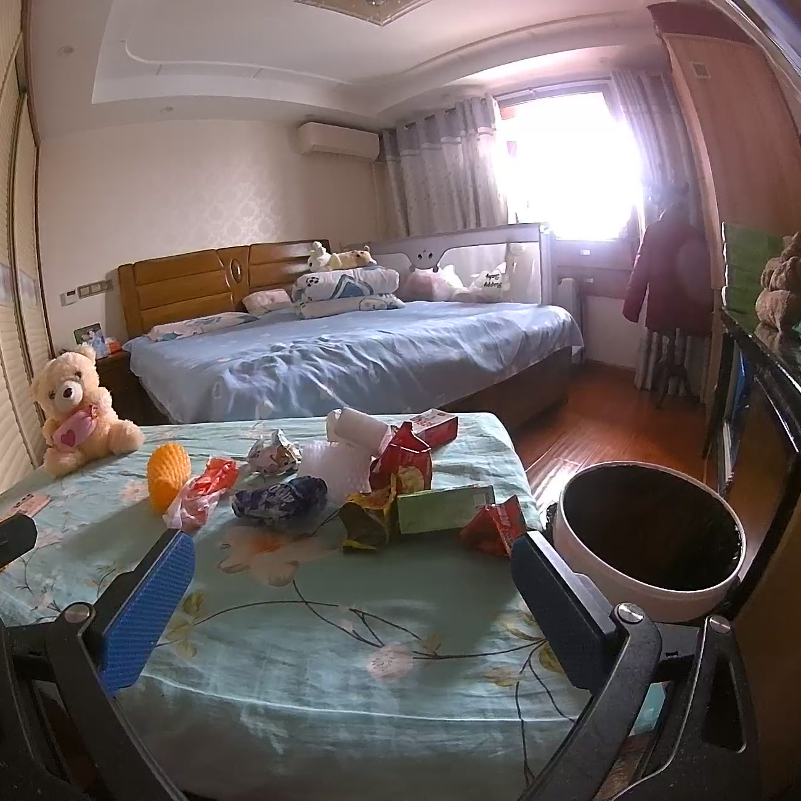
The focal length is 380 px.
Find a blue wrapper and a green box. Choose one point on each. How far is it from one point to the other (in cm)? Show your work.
Blue wrapper: at (302, 496), depth ≈ 33.4 cm
Green box: at (432, 510), depth ≈ 30.7 cm
Gap in the image plane ≈ 11.2 cm
Depth gap = 33.4 - 30.7 = 2.7 cm
Straight-line distance = √(gap in the image plane² + depth gap²) = √(11.2² + 2.7²) = 11.5 cm
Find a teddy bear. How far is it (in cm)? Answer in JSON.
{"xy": [83, 429], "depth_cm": 51.9}
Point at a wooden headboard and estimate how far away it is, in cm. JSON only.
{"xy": [206, 282], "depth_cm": 249.7}
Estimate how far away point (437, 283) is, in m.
2.372
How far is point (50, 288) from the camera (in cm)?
186.1
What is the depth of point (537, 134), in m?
2.027
